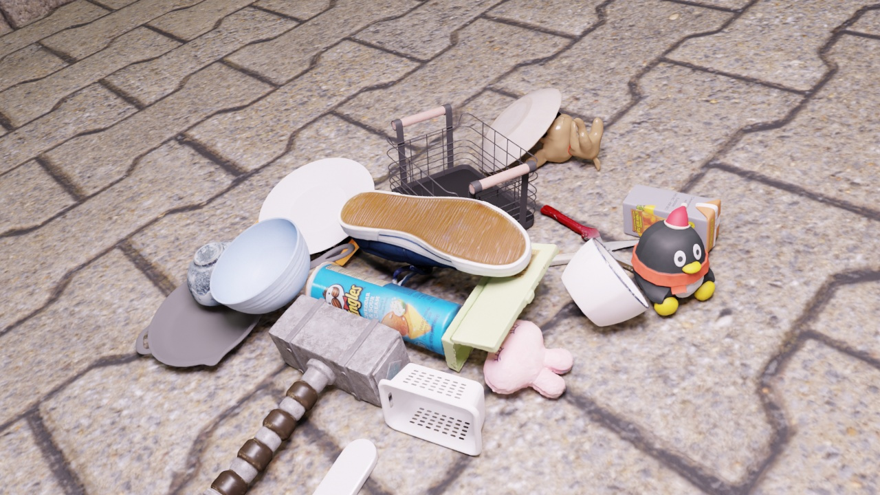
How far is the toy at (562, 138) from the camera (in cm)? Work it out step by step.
Opposite edges: (529, 159), (599, 159)
Real span ≈ 11.9 cm
Span in pixels = 599 - 529 = 70 px
Focal length ≈ 630 px
Distance = focal length · real span / span in pixels = 630 · 11.9 / 70 = 107.1 cm
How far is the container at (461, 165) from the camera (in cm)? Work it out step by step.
Opposite edges: (388, 149), (535, 190)
Real span ≈ 24.2 cm
Span in pixels = √((535 - 388)² + (190 - 149)²) = 153 px
Distance = focal length · real span / span in pixels = 630 · 24.2 / 153 = 99.6 cm
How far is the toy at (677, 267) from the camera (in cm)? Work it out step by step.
Opposite edges: (660, 221), (703, 301)
Real span ≈ 12.0 cm
Span in pixels = √((703 - 660)² + (301 - 221)²) = 91 px
Distance = focal length · real span / span in pixels = 630 · 12.0 / 91 = 83.1 cm
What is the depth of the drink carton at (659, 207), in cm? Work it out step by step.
Opposite edges: (623, 207), (719, 226)
Real span ≈ 14.2 cm
Span in pixels = √((719 - 623)² + (226 - 207)²) = 98 px
Distance = focal length · real span / span in pixels = 630 · 14.2 / 98 = 91.3 cm
